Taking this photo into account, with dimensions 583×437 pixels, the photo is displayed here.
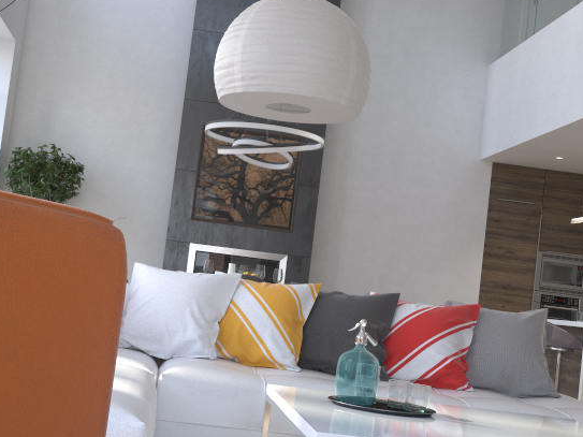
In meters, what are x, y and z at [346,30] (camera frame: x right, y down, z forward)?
(0.20, -0.68, 3.46)

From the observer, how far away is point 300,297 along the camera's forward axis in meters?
4.41

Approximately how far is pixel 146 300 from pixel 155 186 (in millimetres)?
5773

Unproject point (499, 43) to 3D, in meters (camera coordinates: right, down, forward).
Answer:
(2.28, -1.92, 10.58)

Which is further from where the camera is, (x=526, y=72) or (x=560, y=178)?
(x=560, y=178)

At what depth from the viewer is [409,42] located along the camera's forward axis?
10.5 m

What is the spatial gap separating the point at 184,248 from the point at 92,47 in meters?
2.37

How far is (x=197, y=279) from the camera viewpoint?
14.4ft

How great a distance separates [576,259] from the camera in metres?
10.9

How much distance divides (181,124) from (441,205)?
2.94 m

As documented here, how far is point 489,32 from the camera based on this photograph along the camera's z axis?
1058 cm

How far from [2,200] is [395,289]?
31.6ft

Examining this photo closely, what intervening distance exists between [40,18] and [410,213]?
445 cm

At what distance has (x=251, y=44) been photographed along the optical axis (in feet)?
11.1

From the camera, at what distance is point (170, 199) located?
1000 centimetres

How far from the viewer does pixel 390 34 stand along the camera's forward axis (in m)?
10.4

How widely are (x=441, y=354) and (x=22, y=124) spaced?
672 centimetres

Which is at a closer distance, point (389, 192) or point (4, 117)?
point (4, 117)

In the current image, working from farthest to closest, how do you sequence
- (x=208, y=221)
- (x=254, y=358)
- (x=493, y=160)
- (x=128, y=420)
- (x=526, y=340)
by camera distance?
(x=493, y=160) → (x=208, y=221) → (x=526, y=340) → (x=254, y=358) → (x=128, y=420)

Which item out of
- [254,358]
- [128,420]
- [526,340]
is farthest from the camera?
[526,340]

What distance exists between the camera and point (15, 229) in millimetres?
741

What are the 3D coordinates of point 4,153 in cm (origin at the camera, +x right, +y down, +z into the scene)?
(-294, -67, 963)

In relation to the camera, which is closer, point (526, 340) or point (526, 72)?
point (526, 340)
